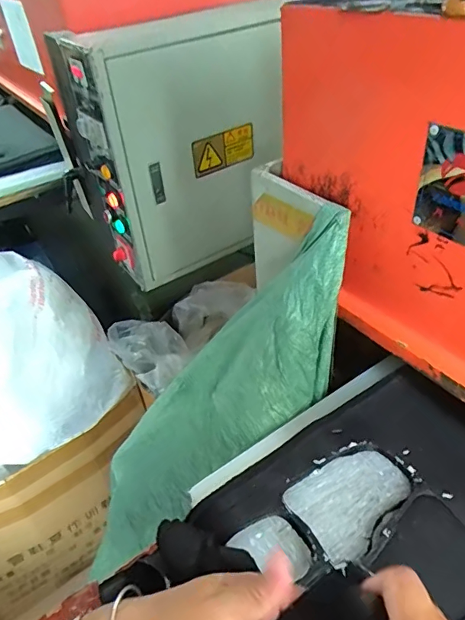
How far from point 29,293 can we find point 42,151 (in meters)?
0.399

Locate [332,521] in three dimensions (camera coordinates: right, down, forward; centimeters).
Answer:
(10.0, 21.1, 47.1)

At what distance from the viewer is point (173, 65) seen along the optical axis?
2.667ft

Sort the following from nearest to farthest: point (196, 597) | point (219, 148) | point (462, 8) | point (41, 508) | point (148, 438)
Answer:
point (196, 597)
point (462, 8)
point (148, 438)
point (219, 148)
point (41, 508)

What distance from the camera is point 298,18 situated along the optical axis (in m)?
0.490

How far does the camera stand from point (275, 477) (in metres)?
0.494

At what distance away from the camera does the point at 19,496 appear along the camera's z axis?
1.062 m

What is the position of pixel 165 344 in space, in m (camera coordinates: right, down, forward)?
(-0.180, 0.091, 1.265)

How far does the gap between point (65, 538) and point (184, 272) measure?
793 mm

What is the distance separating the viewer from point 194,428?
2.238 ft

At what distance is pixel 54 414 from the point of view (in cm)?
107.0

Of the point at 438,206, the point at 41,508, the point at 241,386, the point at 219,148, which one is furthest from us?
the point at 41,508

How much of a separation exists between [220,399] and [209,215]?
552 mm

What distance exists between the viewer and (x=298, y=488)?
499 mm

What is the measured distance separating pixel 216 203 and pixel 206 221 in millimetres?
46

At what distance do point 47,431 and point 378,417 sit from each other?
804mm

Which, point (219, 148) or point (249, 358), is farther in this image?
point (219, 148)

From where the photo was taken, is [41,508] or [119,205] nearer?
[119,205]

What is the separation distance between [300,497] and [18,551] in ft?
3.255

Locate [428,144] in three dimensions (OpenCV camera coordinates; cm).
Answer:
(18.3, -15.5, 44.3)

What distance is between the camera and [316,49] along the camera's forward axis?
49.5cm

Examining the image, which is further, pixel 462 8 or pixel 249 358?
pixel 249 358

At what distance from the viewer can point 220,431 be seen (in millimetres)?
640
